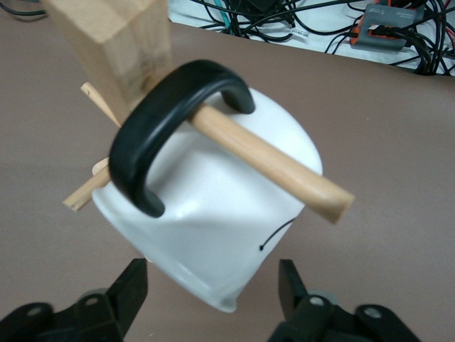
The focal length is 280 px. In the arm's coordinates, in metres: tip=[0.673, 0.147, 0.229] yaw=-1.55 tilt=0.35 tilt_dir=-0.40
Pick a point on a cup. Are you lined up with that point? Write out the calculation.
Cup: pixel (214, 221)
Spot straight below the gripper: (212, 278)
Gap right in the image ≈ -0.003 m
Gap up in the image ≈ 0.029 m
Image right, in the arm's axes = (cos(yaw), sin(yaw)) = (cos(-1.55), sin(-1.55)) = (0.021, -1.000)
Image up, in the arm's axes = (-sin(yaw), cos(yaw)) = (1.000, 0.021)
Move = gap right × image right + gap up × image up = -0.003 × (0.021, -1.000) + 0.029 × (1.000, 0.021) = (0.029, 0.004) m
Target = tip + move = (0.673, 0.147) + (0.029, 0.004) = (0.702, 0.151) m
Length of the move = √(0.029² + 0.004²) = 0.029 m
Lined up (within 0.02 m)? 0.029 ≥ 0.02, so no
